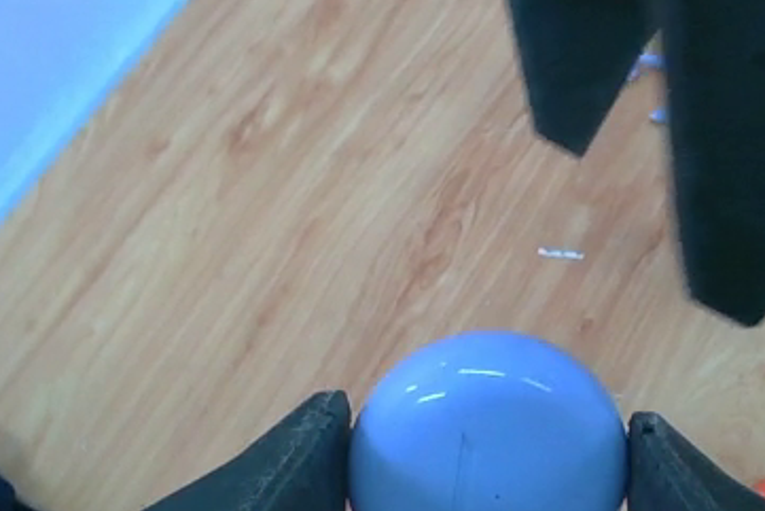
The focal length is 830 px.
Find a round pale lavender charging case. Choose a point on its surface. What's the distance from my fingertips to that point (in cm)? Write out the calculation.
Where the fingertips would meet: at (487, 420), depth: about 14.9 cm
Round pale lavender charging case: at (488, 459), depth: about 13.2 cm
Forward = object depth - fingertip depth = 13.2 - 14.9 = -1.7 cm
Right of the fingertips: about 0.0 cm
Down from the fingertips: about 0.4 cm
Straight-line distance = sqrt(forward^2 + right^2 + down^2) = sqrt((-1.7)^2 + 0.0^2 + 0.4^2) = 1.7 cm
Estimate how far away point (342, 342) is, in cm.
46.3
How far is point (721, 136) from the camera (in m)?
0.10
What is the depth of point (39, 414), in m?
0.50
